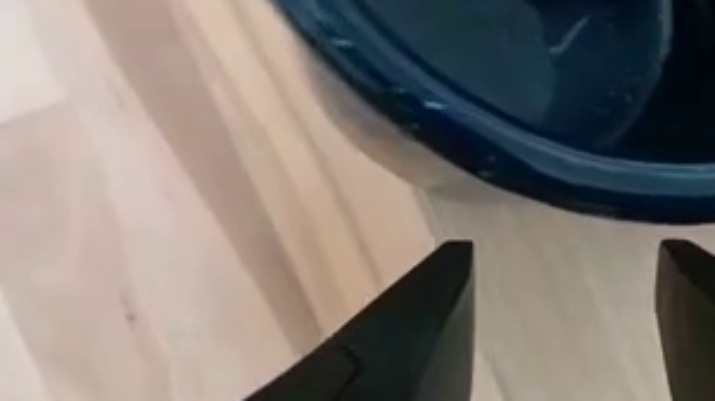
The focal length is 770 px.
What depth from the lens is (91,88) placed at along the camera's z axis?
31.0 centimetres

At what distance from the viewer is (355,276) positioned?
0.312m

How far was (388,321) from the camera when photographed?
79mm

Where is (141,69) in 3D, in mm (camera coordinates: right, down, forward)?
(-80, -51, 312)

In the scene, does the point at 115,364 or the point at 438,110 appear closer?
the point at 438,110

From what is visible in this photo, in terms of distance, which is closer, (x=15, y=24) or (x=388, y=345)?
(x=388, y=345)

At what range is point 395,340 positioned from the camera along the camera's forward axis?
7.5cm

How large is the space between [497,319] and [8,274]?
20.4cm

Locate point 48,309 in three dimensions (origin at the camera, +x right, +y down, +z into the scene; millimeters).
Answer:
(-107, 38, 303)

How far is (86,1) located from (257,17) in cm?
6.3

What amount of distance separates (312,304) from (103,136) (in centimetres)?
10.0

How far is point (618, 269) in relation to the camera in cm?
16.8

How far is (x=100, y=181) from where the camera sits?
308 millimetres

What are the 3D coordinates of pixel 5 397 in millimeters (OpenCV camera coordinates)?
(-119, 67, 300)

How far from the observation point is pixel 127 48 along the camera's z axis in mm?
312

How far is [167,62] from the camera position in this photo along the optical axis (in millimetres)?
312

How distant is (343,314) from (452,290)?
0.228 metres

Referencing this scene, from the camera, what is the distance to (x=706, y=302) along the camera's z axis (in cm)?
8.3

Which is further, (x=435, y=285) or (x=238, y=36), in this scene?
(x=238, y=36)

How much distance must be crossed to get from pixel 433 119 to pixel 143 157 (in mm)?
253

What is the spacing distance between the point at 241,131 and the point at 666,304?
23.3cm
